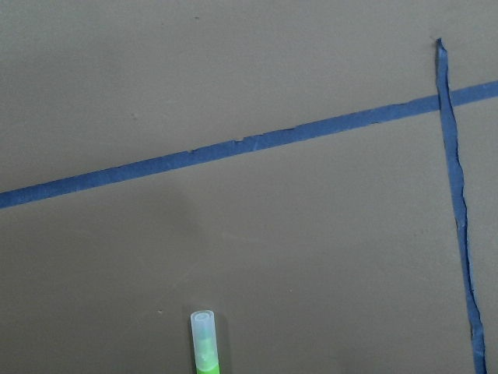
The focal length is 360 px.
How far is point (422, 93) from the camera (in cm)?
23.6
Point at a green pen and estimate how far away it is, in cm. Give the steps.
Pixel: (203, 319)
Edge pixels: (193, 343), (215, 341)
Span in pixels = √((215 − 193)² + (343 − 341)²) = 22 px
True span ≈ 1.5 cm
Distance = focal length × true span ÷ span in pixels = 360 × 1.5 ÷ 22 = 24.5 cm
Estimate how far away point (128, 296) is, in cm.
24.8
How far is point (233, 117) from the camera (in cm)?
23.4
